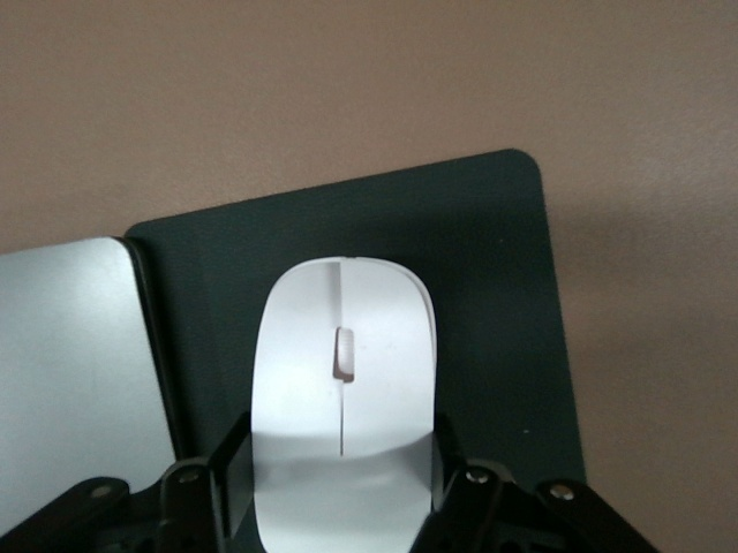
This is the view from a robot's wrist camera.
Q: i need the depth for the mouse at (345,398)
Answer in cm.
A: 13.0 centimetres.
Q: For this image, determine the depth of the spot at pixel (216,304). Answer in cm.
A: 17.3 centimetres.
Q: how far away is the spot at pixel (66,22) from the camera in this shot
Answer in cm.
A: 16.8 centimetres.
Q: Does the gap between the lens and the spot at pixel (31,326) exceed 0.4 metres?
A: No.
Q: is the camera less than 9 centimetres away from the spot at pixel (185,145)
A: No.
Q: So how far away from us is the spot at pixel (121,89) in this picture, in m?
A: 0.169 metres.
